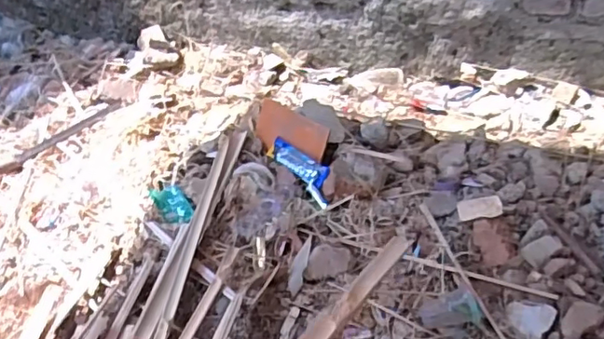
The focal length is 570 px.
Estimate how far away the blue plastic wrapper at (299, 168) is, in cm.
115.8
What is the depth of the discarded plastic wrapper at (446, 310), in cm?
94.8
